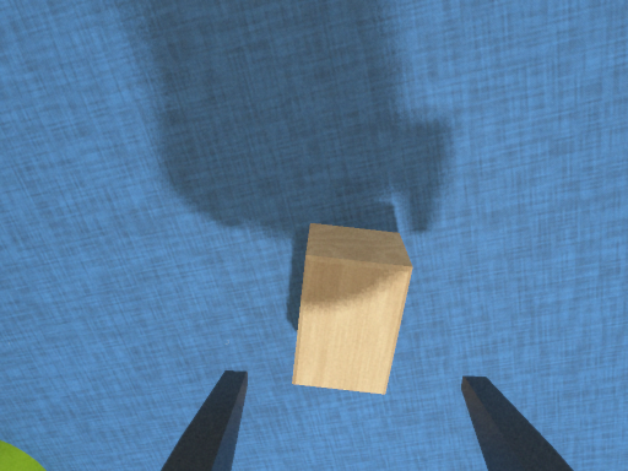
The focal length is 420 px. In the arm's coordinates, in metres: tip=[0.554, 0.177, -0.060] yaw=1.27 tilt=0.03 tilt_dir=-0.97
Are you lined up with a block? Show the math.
Block: at (350, 308)
Spot straight below the gripper: (350, 318)
Gap right in the picture ≈ 0.000 m
Gap up in the picture ≈ 0.004 m
Picture right, in the arm's axes = (cos(yaw), sin(yaw)) = (cos(1.27), sin(1.27)) = (0.296, 0.955)
Picture up, in the arm's axes = (-sin(yaw), cos(yaw)) = (-0.955, 0.296)
Move = gap right * picture right + gap up * picture up = 0.000 * (0.296, 0.955) + 0.004 * (-0.955, 0.296) = (-0.004, 0.001) m
New position = tip + move = (0.554, 0.177) + (-0.004, 0.001) = (0.550, 0.178) m
Length of the move = sqrt((-0.004)^2 + 0.001^2) = 0.004 m
Lined up (within 0.02 m)? 0.004 < 0.02, so yes
